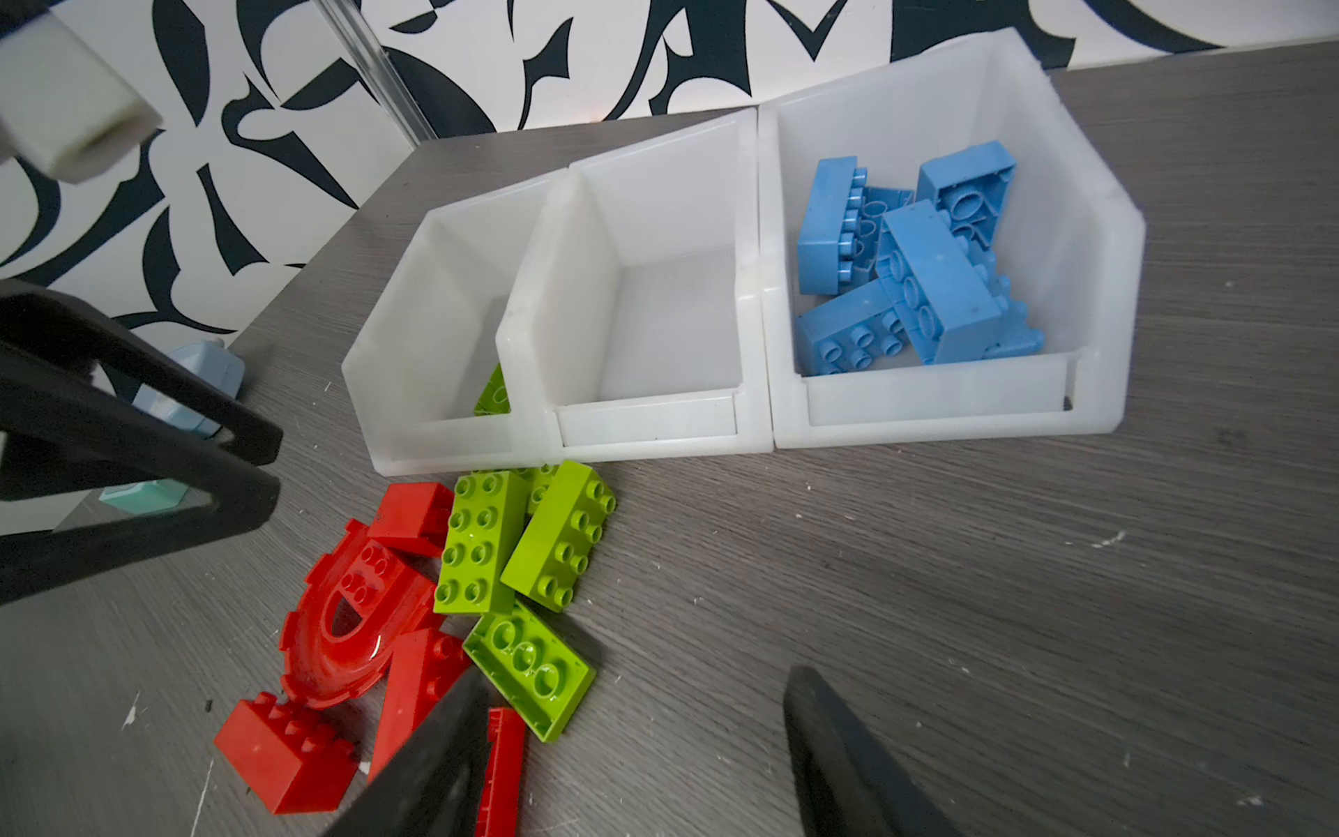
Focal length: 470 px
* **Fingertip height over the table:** 5 inches
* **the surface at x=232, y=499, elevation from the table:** 5 inches
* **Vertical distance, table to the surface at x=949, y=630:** 0 inches
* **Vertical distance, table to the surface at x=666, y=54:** 1 inch
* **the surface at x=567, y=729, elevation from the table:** 0 inches
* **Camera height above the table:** 9 inches
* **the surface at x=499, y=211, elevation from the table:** 3 inches
